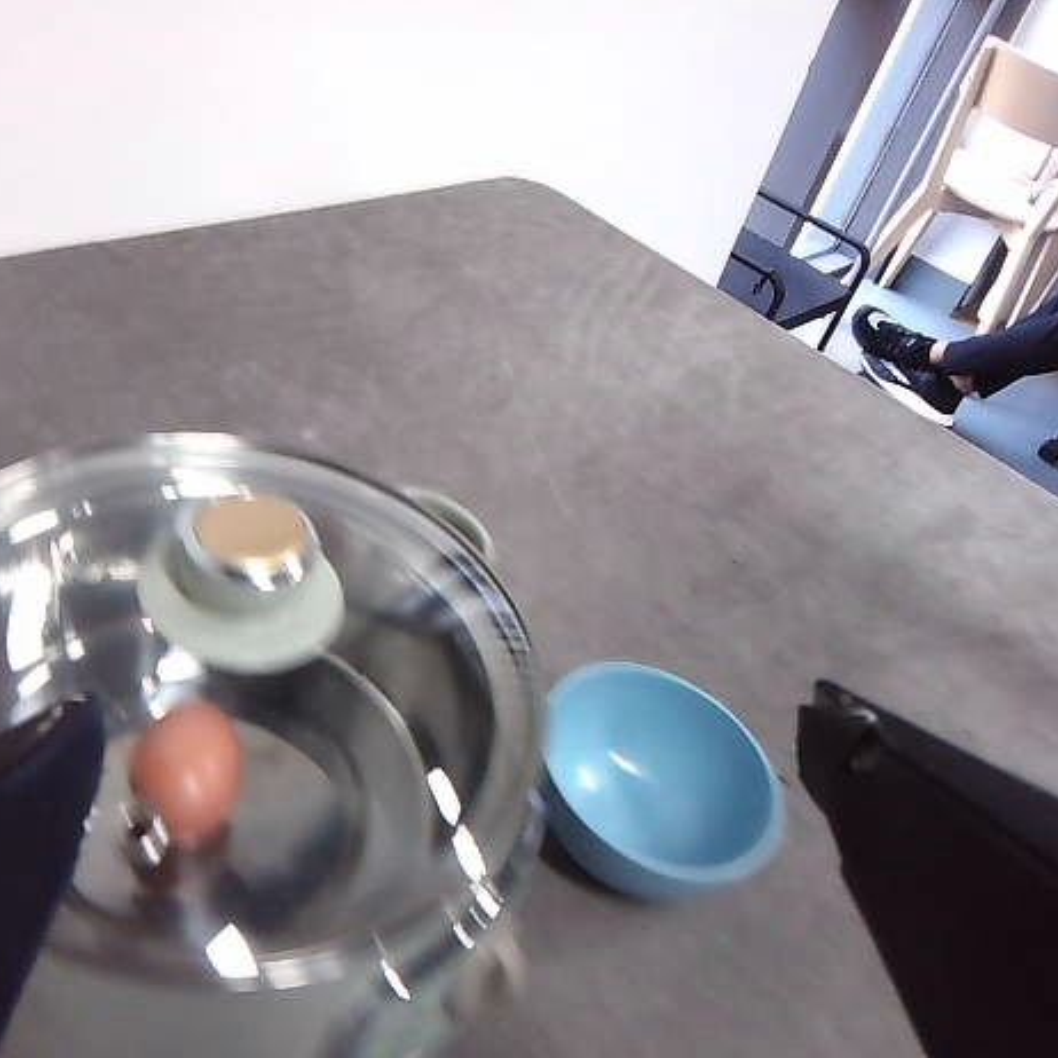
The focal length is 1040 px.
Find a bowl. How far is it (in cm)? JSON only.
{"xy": [658, 779], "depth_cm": 53.4}
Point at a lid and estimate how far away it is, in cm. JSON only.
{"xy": [30, 624], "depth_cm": 41.7}
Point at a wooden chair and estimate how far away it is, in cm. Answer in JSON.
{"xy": [1024, 131], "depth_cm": 270.1}
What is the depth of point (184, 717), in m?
0.431
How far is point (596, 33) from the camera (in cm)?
118.5
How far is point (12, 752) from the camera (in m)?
0.111
